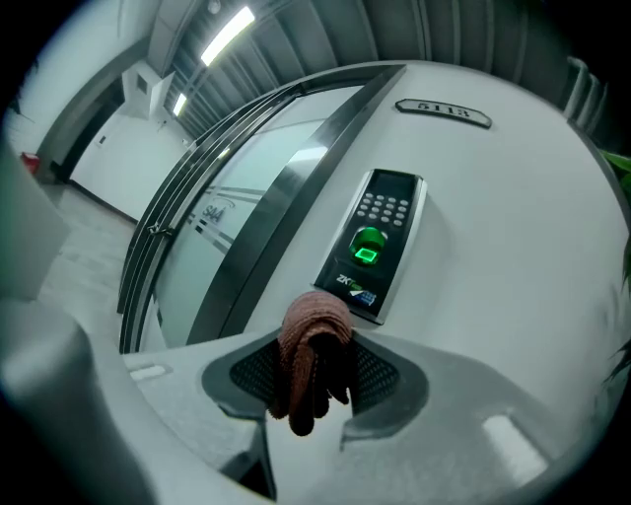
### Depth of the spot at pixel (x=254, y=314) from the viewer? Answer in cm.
About 20.4 cm from the camera.

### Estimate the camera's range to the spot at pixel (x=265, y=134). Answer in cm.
It's 66.0 cm away.

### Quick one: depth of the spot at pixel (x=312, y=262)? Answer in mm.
The spot at pixel (x=312, y=262) sits about 204 mm away.

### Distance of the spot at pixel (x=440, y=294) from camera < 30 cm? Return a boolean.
True

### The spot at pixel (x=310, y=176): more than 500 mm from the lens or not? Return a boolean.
False

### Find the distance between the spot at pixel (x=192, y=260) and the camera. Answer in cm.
I'd estimate 44.3 cm.

